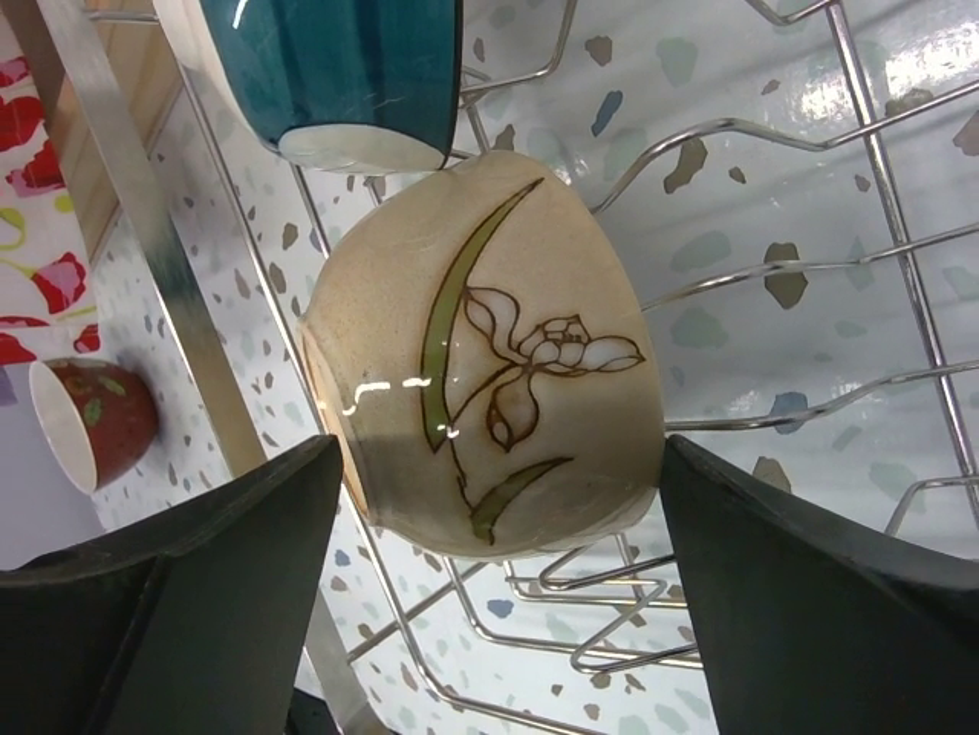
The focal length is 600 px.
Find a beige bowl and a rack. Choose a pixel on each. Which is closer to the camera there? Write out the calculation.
Beige bowl: pixel (490, 362), depth ≈ 12.2 cm
Rack: pixel (230, 400), depth ≈ 20.3 cm
Compare the depths: 12.2 < 20.3
Closer: beige bowl
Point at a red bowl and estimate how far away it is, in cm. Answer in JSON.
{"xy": [95, 420], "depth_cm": 45.4}
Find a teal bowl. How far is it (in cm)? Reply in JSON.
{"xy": [344, 69], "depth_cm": 12.1}
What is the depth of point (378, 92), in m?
0.126
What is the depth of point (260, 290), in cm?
36.4
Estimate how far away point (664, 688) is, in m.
0.263
